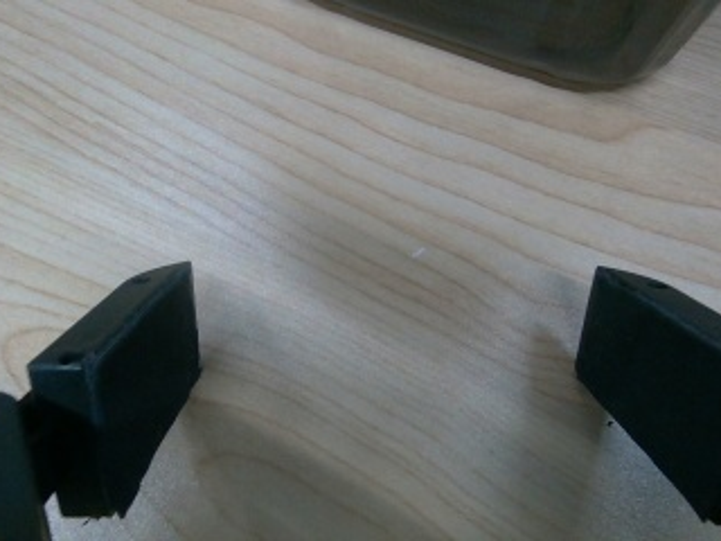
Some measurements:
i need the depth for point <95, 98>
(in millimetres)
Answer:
Roughly 135 mm
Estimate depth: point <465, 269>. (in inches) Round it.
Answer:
Roughly 4 in
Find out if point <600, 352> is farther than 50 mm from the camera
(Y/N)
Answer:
Y
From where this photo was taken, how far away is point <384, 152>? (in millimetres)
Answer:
Roughly 129 mm
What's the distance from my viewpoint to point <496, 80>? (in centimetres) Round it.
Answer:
Roughly 14 cm
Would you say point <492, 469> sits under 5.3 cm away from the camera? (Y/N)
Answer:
N
